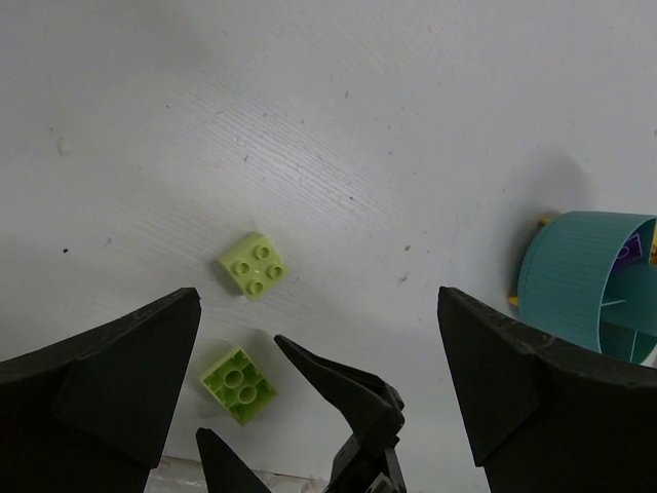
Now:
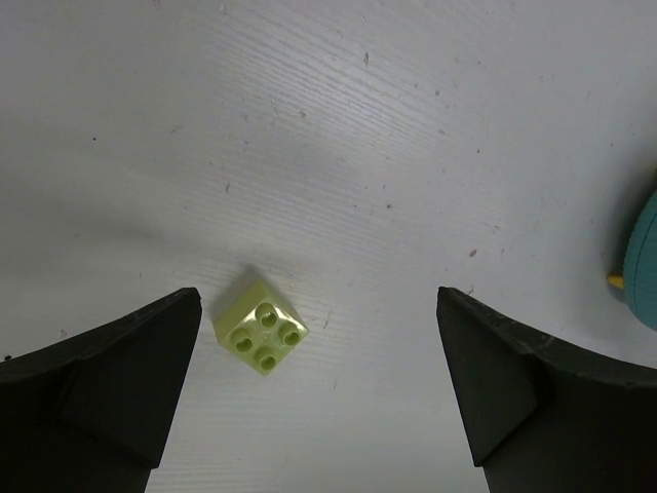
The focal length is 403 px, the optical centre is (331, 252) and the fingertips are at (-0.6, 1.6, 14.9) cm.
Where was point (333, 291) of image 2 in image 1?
[306, 253]
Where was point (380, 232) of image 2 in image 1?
[343, 215]
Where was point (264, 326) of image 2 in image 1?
[259, 257]
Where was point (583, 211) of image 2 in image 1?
[487, 236]
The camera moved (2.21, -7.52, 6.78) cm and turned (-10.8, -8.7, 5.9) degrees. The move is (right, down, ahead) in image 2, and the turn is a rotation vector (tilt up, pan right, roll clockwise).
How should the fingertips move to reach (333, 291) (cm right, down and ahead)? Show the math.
Same point in image 1: (306, 253)
Lens distortion: small
Corrected for the turn = (306, 253) rotated by (10.8, 8.7, -5.9) degrees = (364, 176)
Parallax in y = 176 - 291 = -115 px
Pixels from centre = 176 - 252 = -76 px
Depth = (focal length * move down - pixels from centre * move ahead) / parallax = (403 * (-7.52) - (-76) * 6.78) / (-115) = (-3030.56 - (-515.28)) / (-115) = -2515.28 / (-115) = 21.9 cm
Right of the camera = (x - centre x) * depth / focal length = (333 - 331) * 21.9 / 403 = 0.1 cm
Down from the camera = (y - centre y) * depth / focal length = (291 - 252) * 21.9 / 403 = 2.1 cm
Offset = (right, down, depth) - fingertips = (0.1, 2.1, 21.9) - (-0.6, 1.6, 14.9) = (0.7, 0.5, 7.0) cm
Is that point where the fingertips would close? no
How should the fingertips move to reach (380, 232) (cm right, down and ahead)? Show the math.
Same point in image 1: (343, 215)
Lens distortion: small
Corrected for the turn = (343, 215) rotated by (10.8, 8.7, -5.9) degrees = (399, 130)
Parallax in y = 130 - 232 = -102 px
Pixels from centre = 130 - 252 = -122 px
Depth = (focal length * move down - pixels from centre * move ahead) / parallax = (403 * (-7.52) - (-122) * 6.78) / (-102) = (-3030.56 - (-827.16)) / (-102) = -2203.4 / (-102) = 21.6 cm
Right of the camera = (x - centre x) * depth / focal length = (380 - 331) * 21.6 / 403 = 2.6 cm
Down from the camera = (y - centre y) * depth / focal length = (232 - 252) * 21.6 / 403 = -1.1 cm
Offset = (right, down, depth) - fingertips = (2.6, -1.1, 21.6) - (-0.6, 1.6, 14.9) = (3.2, -2.7, 6.7) cm
Is that point where the fingertips would close? no
